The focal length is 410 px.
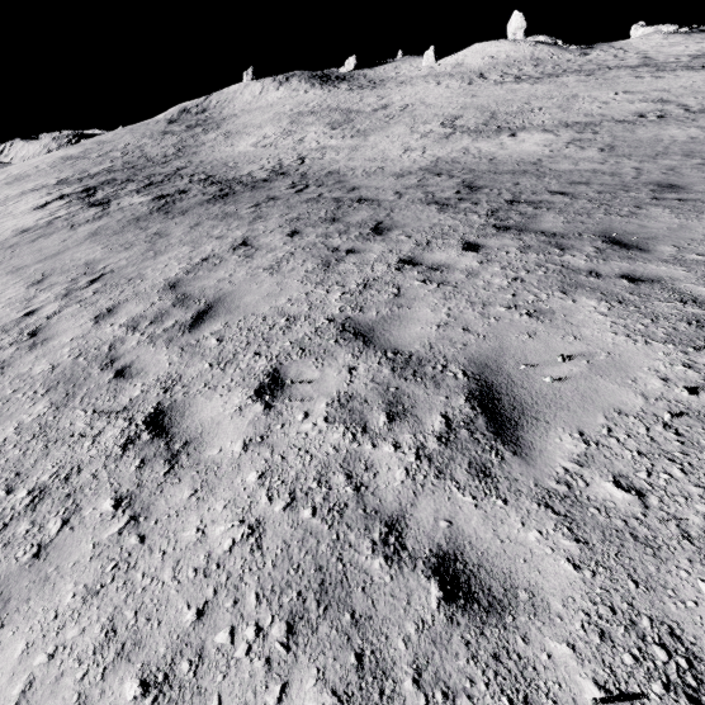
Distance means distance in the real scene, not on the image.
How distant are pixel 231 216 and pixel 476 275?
8740mm

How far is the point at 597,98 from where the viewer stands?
75.1 feet

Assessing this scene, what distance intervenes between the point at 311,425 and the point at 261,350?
1495 mm

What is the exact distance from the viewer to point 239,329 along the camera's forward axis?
16.4ft

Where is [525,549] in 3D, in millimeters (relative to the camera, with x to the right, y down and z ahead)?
(883, 1007, 2125)

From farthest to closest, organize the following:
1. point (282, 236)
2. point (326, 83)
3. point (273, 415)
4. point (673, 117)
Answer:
point (326, 83), point (673, 117), point (282, 236), point (273, 415)

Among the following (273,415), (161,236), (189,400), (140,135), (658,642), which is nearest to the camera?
(658,642)

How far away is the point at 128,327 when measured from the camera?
18.5 ft

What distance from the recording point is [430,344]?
3.96 m

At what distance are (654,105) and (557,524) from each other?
80.5 feet

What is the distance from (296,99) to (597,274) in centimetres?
6440

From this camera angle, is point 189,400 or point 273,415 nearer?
point 273,415

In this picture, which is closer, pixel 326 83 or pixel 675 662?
pixel 675 662

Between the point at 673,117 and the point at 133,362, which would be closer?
the point at 133,362

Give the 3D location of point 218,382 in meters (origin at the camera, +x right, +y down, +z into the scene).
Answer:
(-1.34, 0.29, 4.01)

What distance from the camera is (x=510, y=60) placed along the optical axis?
4459 centimetres

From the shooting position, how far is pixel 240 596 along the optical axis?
7.02 ft

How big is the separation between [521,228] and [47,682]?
745 centimetres

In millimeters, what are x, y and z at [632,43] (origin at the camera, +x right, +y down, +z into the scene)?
(29270, -32437, 42806)

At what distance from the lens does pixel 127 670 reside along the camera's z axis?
75.7 inches

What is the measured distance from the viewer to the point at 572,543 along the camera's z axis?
2.12 meters

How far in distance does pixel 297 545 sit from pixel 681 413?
2597 millimetres

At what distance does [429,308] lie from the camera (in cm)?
462
